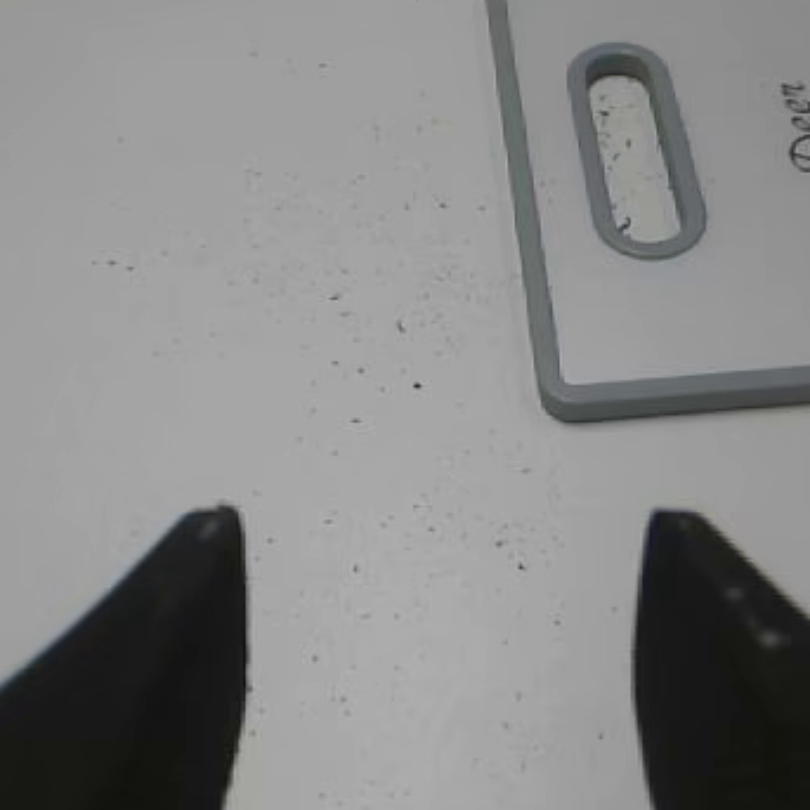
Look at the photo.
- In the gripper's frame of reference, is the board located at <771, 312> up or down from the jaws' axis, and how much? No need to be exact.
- 0.07 m down
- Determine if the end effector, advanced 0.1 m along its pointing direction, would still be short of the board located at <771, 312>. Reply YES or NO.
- YES
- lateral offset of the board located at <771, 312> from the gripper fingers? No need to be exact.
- 0.11 m to the right
